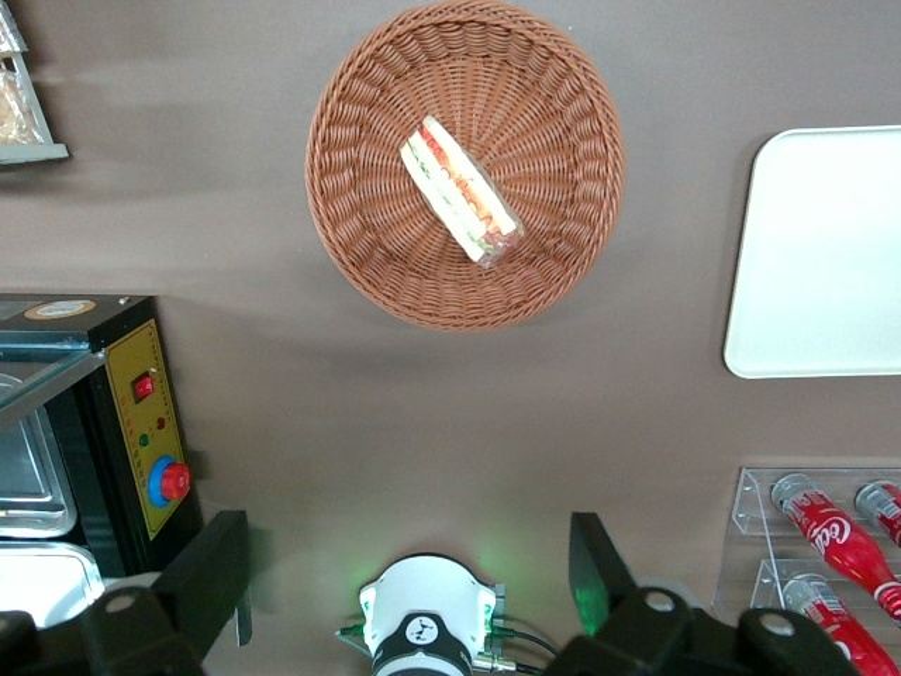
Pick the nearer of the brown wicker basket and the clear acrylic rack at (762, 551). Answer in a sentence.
From the camera's viewpoint, the closer of the brown wicker basket and the clear acrylic rack at (762, 551) is the brown wicker basket.
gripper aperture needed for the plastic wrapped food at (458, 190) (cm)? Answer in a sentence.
Measured across, the plastic wrapped food at (458, 190) comes to 5.6 centimeters.
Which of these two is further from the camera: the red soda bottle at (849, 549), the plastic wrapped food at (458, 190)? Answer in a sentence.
Between the red soda bottle at (849, 549) and the plastic wrapped food at (458, 190), the one lying at greater depth is the red soda bottle.
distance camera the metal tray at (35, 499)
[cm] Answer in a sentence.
The picture puts the metal tray at (35, 499) at a depth of 57.2 centimeters.
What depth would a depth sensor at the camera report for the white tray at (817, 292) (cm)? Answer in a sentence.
The white tray at (817, 292) has a depth from the camera of 58.8 centimeters.
